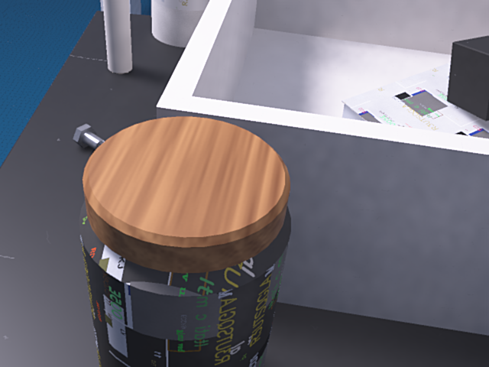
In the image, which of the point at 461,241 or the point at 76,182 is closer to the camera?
the point at 461,241

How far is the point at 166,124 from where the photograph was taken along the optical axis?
0.194 metres

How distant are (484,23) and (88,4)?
8.931ft

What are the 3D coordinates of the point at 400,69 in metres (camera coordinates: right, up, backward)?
(0.165, 0.120, -0.558)

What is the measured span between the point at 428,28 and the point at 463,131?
0.716ft

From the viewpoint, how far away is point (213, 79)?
0.315m

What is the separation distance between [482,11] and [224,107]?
446 mm

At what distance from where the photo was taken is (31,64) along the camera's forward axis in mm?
2327

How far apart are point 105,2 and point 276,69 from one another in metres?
0.176

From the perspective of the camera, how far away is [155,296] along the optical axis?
6.27 inches

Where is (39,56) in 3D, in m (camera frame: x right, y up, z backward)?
(-0.929, 0.573, -2.388)

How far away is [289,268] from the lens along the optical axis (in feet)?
0.948

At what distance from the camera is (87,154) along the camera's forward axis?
401 millimetres

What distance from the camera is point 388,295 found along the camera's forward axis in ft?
0.959

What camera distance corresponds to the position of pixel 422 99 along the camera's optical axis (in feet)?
1.462

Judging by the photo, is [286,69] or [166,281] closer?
[166,281]

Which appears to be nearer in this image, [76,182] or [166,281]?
[166,281]
